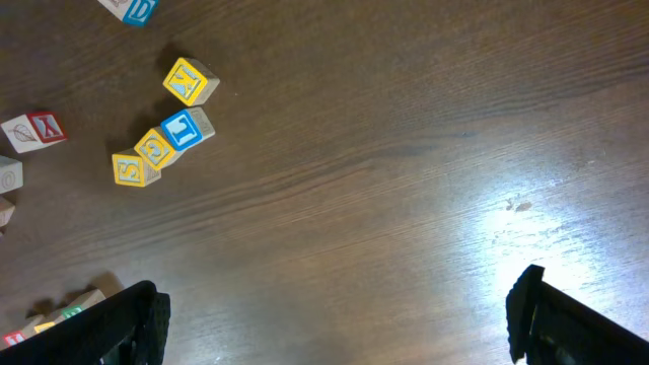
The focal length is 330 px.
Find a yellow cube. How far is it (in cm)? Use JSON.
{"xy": [154, 148], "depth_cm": 30.6}
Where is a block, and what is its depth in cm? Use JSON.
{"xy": [134, 171], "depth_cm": 31.6}
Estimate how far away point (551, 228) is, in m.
0.332
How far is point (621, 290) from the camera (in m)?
0.347
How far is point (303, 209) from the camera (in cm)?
34.7
